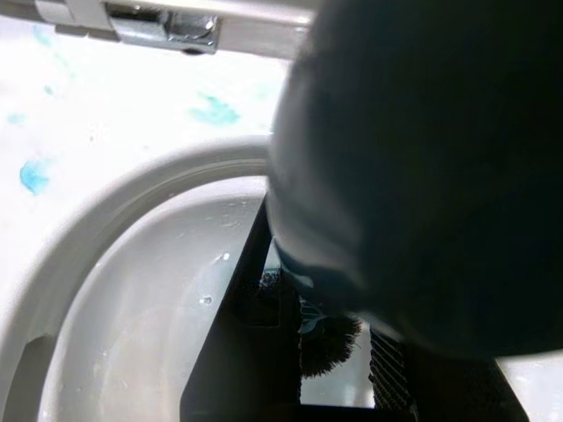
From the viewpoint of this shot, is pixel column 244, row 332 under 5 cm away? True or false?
false

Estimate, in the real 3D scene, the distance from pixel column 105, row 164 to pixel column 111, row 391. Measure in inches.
7.5 in

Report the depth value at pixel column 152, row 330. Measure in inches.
14.6 in

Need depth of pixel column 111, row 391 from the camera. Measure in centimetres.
34.9 cm

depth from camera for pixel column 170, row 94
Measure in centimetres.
26.6 cm

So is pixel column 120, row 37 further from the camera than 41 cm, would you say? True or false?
false

